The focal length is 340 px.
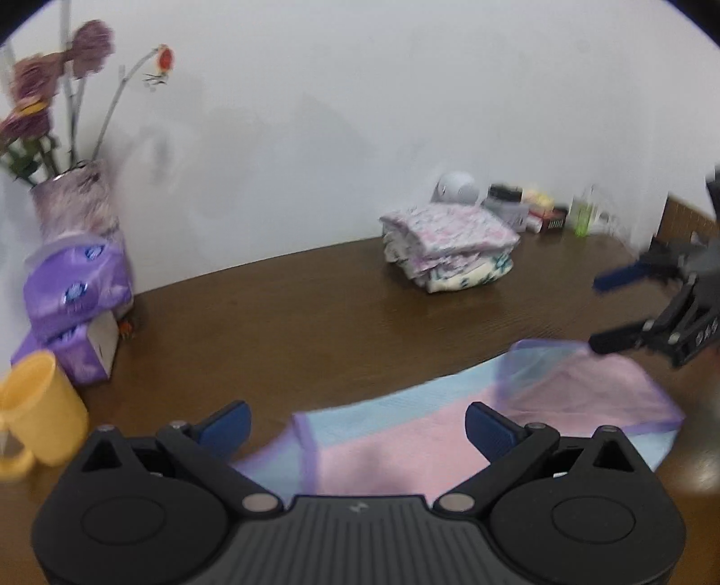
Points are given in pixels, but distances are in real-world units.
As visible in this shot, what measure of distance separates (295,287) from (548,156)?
2.535 feet

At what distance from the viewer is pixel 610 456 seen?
68 millimetres

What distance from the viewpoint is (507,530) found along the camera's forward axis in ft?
0.159

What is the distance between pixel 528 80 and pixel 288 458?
0.909 metres

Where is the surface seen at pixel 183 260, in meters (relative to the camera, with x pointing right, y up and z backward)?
(-0.308, 0.115, -0.522)

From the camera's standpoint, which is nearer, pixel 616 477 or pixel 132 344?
pixel 616 477

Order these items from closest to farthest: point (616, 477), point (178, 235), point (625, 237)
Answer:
point (616, 477) → point (178, 235) → point (625, 237)

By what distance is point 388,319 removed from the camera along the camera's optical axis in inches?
16.32

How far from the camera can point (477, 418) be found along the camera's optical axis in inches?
4.72

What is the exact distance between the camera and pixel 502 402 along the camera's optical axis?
0.959 feet

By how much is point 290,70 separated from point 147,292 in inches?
17.46

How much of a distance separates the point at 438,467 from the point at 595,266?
0.591 meters

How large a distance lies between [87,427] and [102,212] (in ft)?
0.943

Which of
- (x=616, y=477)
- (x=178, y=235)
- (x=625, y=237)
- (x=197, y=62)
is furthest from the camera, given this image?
(x=625, y=237)

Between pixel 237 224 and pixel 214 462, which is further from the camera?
pixel 237 224

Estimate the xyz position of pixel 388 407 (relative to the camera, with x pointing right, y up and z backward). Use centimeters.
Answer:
(2.5, -7.2, -29.2)

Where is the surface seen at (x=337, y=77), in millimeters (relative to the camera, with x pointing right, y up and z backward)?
(-39, 427, -458)

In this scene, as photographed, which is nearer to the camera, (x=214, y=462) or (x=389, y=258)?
(x=214, y=462)

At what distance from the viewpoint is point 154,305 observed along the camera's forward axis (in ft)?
1.482

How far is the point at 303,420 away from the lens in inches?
10.54

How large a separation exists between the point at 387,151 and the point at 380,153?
1.6cm

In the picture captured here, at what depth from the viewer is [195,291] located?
482mm

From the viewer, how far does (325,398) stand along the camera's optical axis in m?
0.309
